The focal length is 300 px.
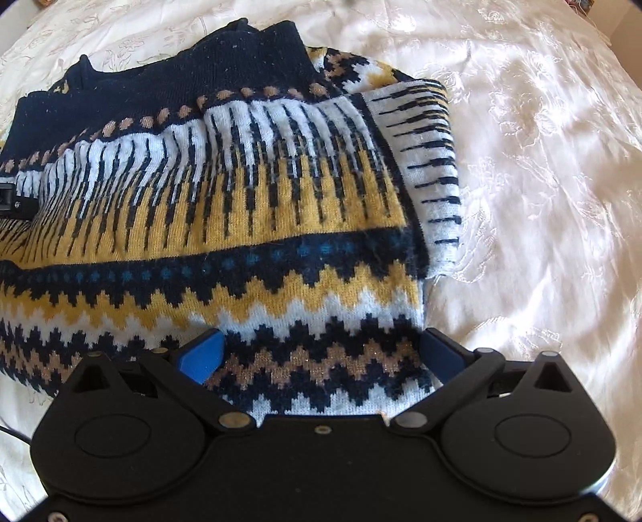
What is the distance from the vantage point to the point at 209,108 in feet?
0.503

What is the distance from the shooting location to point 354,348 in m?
0.132

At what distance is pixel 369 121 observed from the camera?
166 millimetres

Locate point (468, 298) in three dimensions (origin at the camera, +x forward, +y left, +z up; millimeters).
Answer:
(144, -76, -20)

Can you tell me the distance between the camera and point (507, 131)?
181 millimetres

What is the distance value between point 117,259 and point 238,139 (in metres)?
0.092

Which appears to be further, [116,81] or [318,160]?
[116,81]

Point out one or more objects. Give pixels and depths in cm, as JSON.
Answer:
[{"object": "sweater", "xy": [240, 209], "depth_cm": 14.1}, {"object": "folded sleeve", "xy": [425, 160], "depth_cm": 15.3}]

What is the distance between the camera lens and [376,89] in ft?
0.575

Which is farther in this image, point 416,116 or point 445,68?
point 445,68

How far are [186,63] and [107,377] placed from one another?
8.38 inches

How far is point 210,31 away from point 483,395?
1.066ft

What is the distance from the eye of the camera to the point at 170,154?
15.6 cm

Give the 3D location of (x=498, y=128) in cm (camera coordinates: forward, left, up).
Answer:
(18.2, -13.2, 10.0)

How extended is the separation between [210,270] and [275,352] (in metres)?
0.049

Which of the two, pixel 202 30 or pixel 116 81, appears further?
pixel 202 30

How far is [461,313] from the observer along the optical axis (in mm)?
140

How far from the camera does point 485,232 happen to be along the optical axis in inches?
6.25
